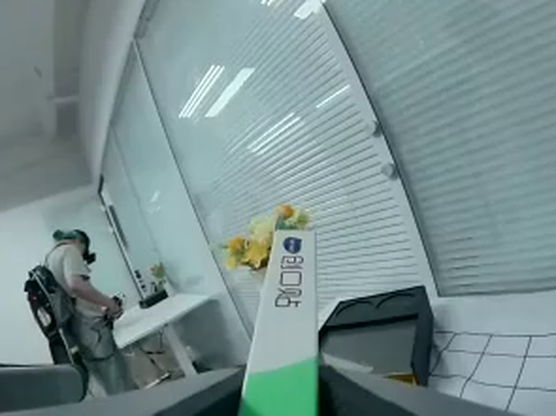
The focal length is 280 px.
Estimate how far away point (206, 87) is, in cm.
105.8
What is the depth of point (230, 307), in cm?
156.5
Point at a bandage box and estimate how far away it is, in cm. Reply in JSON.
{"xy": [279, 354], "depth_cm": 9.8}
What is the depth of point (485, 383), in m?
0.33
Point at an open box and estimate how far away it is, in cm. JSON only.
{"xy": [379, 324], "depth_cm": 50.7}
